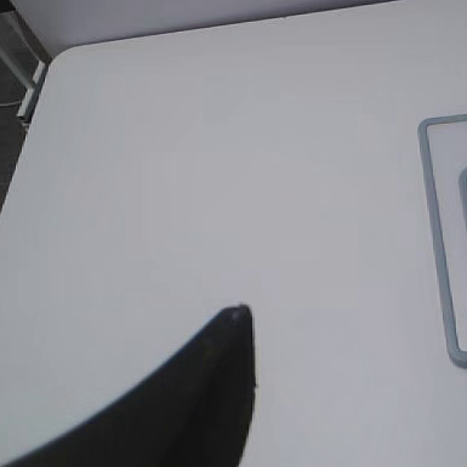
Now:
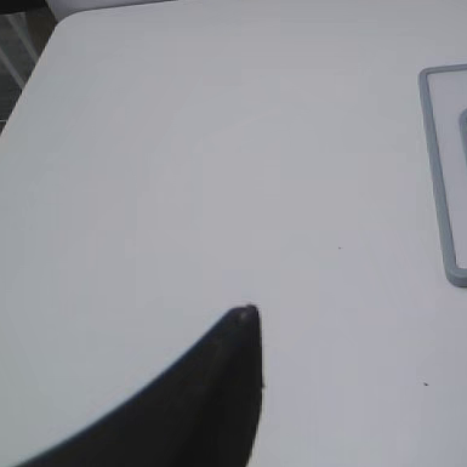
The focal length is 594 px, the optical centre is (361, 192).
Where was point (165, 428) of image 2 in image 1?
on the gripper
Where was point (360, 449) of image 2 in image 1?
out of view
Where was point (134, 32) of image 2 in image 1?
[129, 72]
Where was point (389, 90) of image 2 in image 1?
[389, 142]
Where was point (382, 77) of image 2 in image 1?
[382, 126]
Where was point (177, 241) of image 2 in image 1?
[189, 318]
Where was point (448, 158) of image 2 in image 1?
[448, 224]
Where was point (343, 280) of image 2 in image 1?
[350, 362]
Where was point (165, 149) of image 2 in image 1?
[170, 213]
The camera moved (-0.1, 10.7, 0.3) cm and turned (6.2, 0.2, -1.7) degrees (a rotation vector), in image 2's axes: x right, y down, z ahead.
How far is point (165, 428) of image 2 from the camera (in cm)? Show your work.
Match in image 1: it moves with the camera, so can't triangulate
Depth by eye ~ 7.6 cm
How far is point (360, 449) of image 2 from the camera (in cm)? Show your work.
Match in image 1: out of view, so can't triangulate
Depth by eye ~ 33.6 cm
